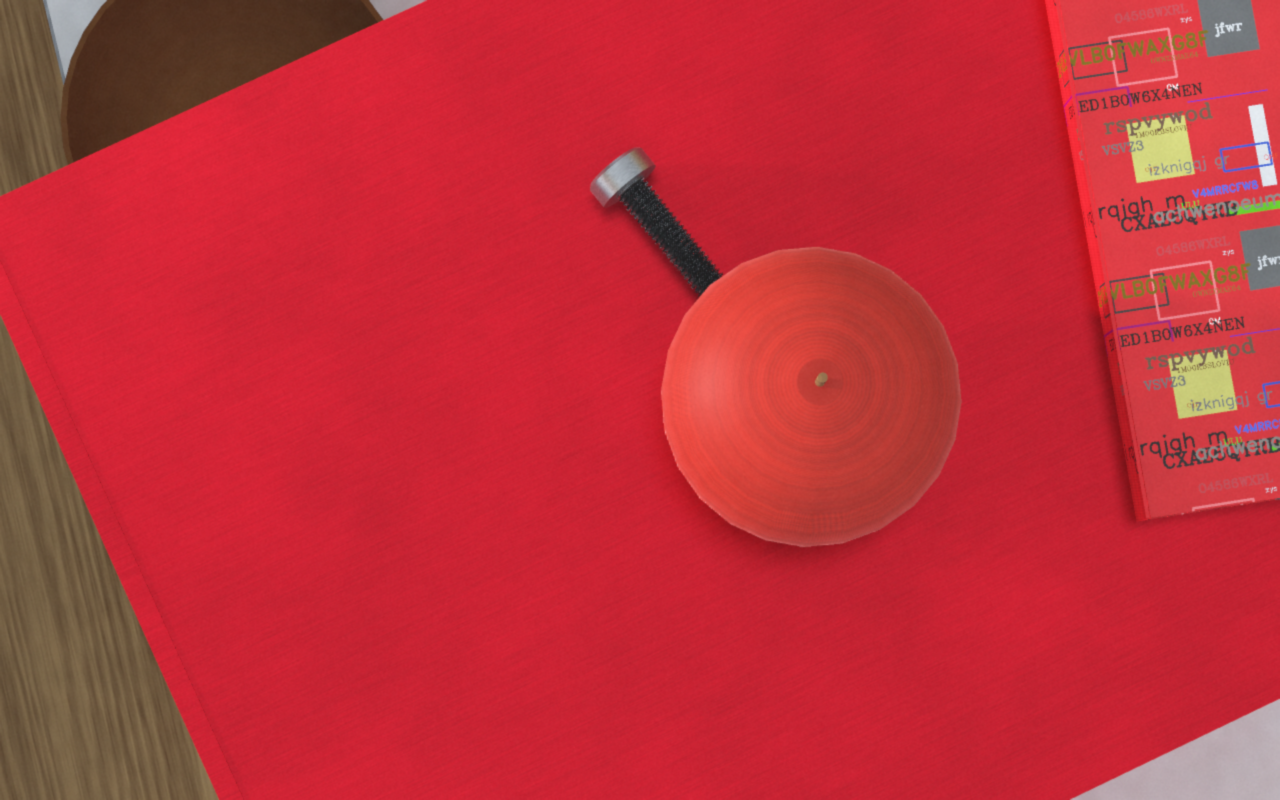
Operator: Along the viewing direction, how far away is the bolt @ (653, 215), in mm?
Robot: 736 mm
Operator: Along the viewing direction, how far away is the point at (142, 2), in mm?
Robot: 1294 mm
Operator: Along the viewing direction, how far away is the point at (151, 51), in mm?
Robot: 1311 mm
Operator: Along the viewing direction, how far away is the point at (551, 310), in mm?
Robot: 747 mm
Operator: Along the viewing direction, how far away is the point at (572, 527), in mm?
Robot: 740 mm
